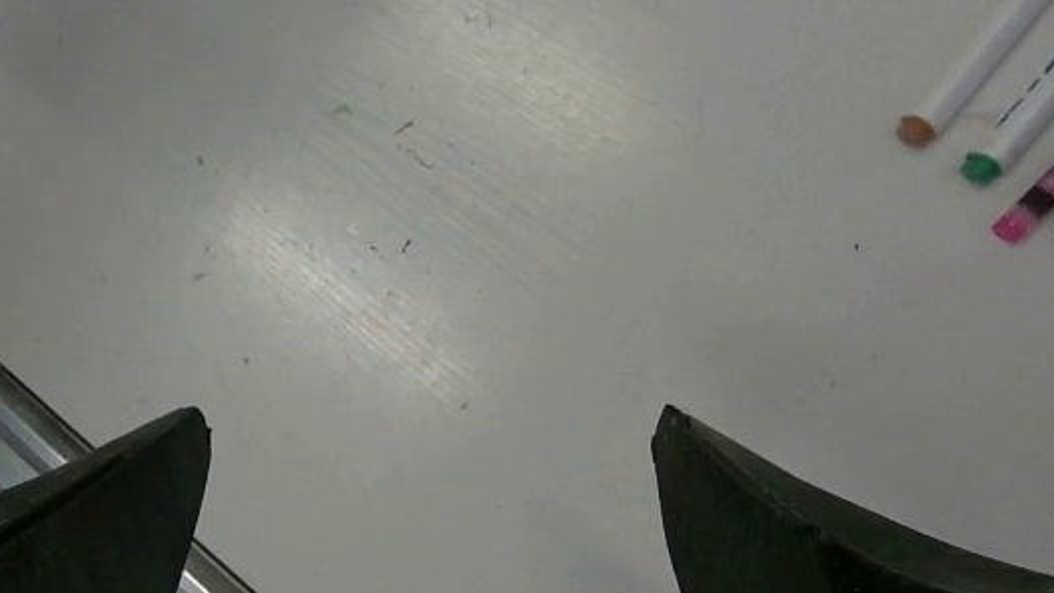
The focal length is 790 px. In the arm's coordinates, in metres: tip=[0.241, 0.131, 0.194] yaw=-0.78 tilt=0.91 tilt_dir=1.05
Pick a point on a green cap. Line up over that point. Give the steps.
Green cap: at (983, 166)
Going straight down, the gripper lands at: (588, 372)
Error right in the image ≈ 0.140 m
Error up in the image ≈ 0.075 m
Image right, in the arm's axes = (cos(yaw), sin(yaw)) = (cos(-0.78), sin(-0.78)) = (0.711, -0.703)
Image up, in the arm's axes = (-sin(yaw), cos(yaw)) = (0.703, 0.711)
Move = error right * image right + error up * image up = 0.140 * (0.711, -0.703) + 0.075 * (0.703, 0.711) = (0.152, -0.045) m
Target = tip + move = (0.241, 0.131) + (0.152, -0.045) = (0.393, 0.086) m
Distance to move = sqrt(0.152^2 + (-0.045)^2) = 0.159 m
Lined up before moving (within 0.02 m)? 0.159 >= 0.02, so no
